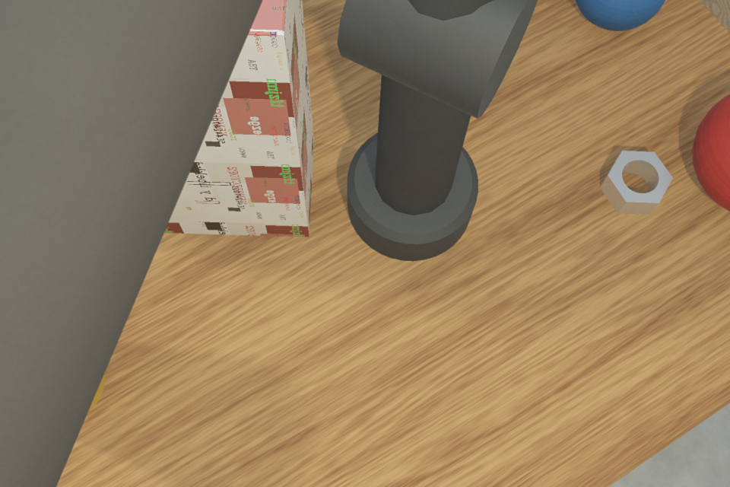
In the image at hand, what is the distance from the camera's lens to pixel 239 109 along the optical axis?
0.350 meters

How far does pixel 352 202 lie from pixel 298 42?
0.377 ft

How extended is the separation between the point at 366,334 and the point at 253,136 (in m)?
0.143

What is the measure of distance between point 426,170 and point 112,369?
202 mm

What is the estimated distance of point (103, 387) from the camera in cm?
45.1

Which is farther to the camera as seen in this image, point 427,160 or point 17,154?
point 427,160

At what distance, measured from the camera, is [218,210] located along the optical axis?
0.450 meters

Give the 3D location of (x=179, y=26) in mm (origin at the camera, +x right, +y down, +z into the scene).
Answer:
(-20, -23, 90)

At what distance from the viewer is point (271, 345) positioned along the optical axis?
0.461 metres

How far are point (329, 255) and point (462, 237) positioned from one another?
0.252ft

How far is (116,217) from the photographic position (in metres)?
0.094

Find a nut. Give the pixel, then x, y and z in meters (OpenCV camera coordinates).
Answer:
[645, 170], at (0.163, -0.042, 0.493)

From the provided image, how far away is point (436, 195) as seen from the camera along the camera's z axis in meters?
0.435

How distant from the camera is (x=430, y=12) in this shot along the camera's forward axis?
0.978 feet

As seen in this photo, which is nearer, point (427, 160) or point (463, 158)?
point (427, 160)

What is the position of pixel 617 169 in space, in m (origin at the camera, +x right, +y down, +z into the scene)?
(0.144, -0.042, 0.483)

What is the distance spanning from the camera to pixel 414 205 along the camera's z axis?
439 mm

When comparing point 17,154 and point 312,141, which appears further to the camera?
point 312,141
